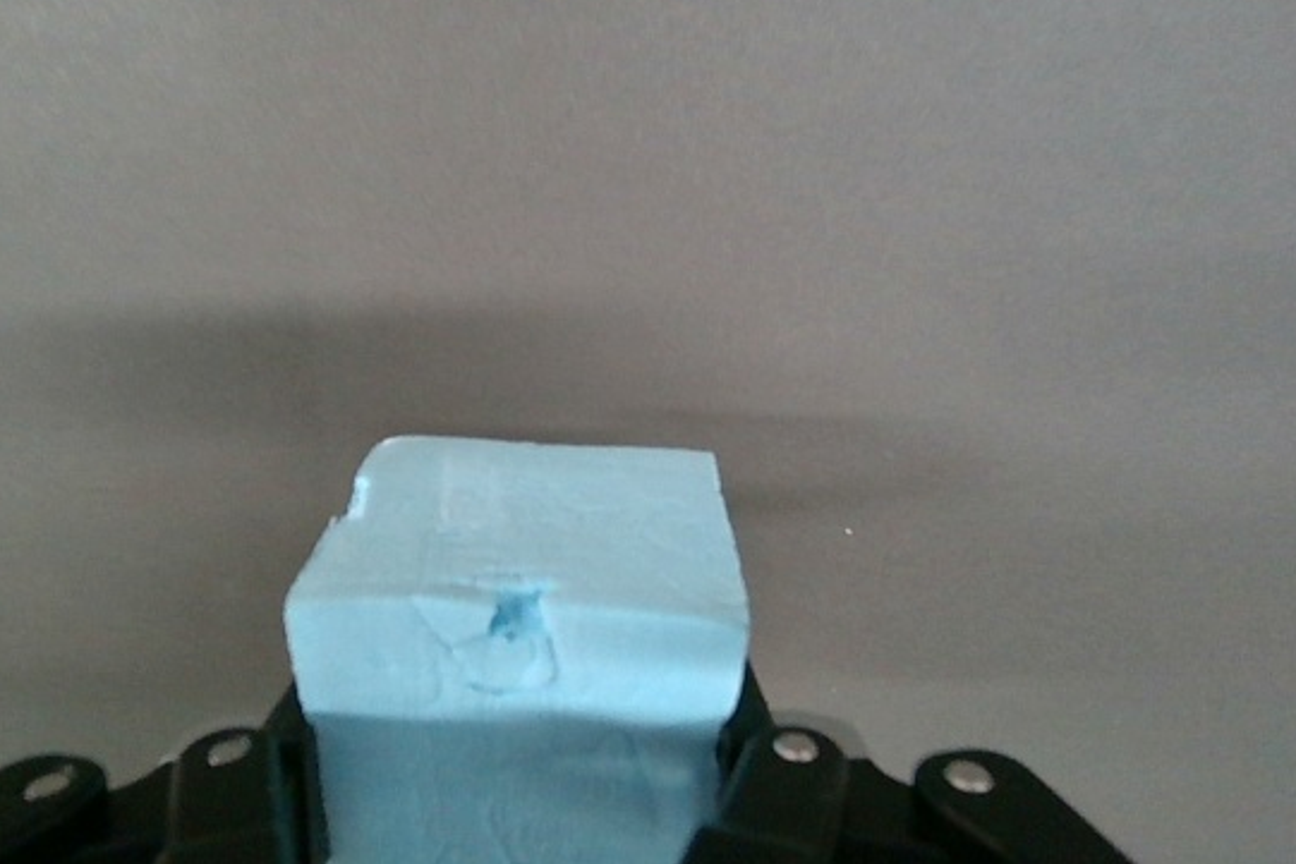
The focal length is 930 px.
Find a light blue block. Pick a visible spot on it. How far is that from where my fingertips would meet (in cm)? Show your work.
Where the fingertips would meet: at (512, 687), depth ≈ 16.4 cm
Light blue block: at (516, 623), depth ≈ 11.8 cm
Forward = object depth - fingertip depth = 11.8 - 16.4 = -4.6 cm
Right of the fingertips ≈ 0.3 cm
Down from the fingertips ≈ -2.5 cm
Straight-line distance = √(forward² + right² + down²) = √((-4.6)² + 0.3² + (-2.5)²) = 5.2 cm
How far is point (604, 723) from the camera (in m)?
0.120
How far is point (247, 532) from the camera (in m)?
0.246
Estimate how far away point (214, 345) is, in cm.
23.4
